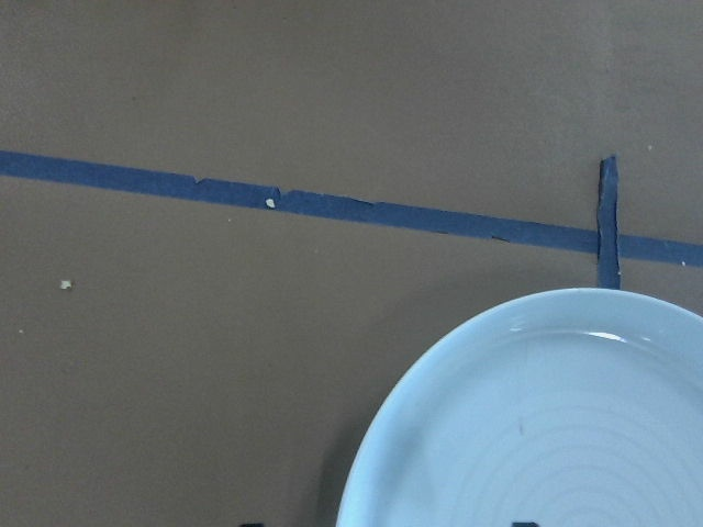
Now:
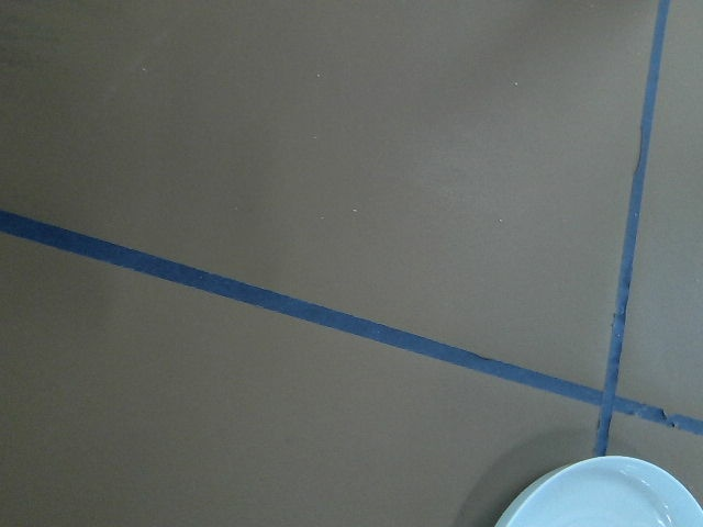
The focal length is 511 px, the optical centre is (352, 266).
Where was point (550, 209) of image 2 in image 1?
out of view
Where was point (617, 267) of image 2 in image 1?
out of view
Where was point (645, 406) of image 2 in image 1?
out of view
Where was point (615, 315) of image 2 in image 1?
out of view
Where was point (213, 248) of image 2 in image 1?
out of view
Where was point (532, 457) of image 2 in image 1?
out of view
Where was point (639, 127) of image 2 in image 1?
out of view
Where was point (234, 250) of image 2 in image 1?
out of view
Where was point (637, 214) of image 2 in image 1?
out of view
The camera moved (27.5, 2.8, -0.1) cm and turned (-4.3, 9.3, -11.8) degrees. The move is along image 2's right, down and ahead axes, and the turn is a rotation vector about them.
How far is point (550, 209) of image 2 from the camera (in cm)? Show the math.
In image 1: out of view, so can't triangulate
Depth: about 33.2 cm
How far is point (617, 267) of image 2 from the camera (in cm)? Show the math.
In image 1: out of view, so can't triangulate
Depth: about 34.5 cm
